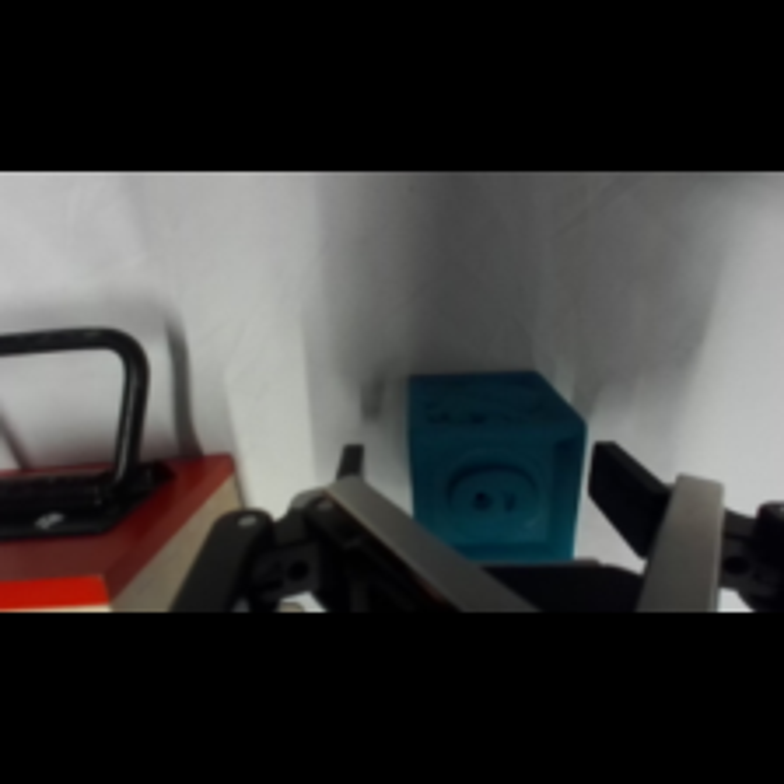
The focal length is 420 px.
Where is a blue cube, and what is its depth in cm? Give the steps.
Position in the image: (495, 460)
Endpoints: (411, 467), (582, 467)
Apparent size = 582 - 411 = 171 px
True size: about 5.4 cm
Distance from the camera = focal length * true size / apparent size = 420 * 5.4 / 171 = 13.3 cm
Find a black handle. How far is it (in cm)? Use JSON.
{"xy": [134, 362], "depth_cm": 14.2}
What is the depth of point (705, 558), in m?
0.081
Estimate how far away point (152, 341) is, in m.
0.169
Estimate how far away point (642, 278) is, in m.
0.154
